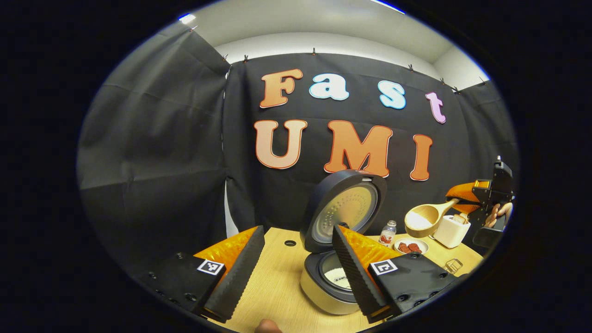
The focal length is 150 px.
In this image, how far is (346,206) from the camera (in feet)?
1.031

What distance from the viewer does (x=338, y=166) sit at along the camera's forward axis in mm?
738

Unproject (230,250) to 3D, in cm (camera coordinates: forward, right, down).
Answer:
(9.1, -5.1, 7.3)

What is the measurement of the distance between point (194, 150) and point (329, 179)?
754 mm

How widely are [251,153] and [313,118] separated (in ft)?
1.516

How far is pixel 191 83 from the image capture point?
22.17 inches

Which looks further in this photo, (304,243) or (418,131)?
(418,131)

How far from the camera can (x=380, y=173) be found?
2.271 feet

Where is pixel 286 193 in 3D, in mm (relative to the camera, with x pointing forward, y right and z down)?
(854, -52, 168)

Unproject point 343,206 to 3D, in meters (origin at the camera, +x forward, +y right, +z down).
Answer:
(0.311, 0.109, 0.098)

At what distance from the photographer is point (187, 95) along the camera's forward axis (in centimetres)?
56.5

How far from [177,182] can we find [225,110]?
26.47 inches

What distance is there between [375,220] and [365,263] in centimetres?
81.0

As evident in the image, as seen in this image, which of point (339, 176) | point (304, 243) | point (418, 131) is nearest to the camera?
point (339, 176)

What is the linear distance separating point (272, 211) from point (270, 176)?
26.0 cm

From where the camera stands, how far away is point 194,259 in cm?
6.1

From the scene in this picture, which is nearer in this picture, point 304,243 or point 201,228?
point 304,243

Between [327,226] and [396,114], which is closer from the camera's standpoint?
[327,226]

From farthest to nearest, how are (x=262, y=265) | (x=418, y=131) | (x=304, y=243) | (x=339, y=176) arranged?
(x=418, y=131) > (x=262, y=265) > (x=304, y=243) > (x=339, y=176)

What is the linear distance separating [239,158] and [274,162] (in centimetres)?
27.9

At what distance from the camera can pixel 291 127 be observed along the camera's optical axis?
2.598ft

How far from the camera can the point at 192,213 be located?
618 mm

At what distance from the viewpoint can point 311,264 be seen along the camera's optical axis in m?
0.295
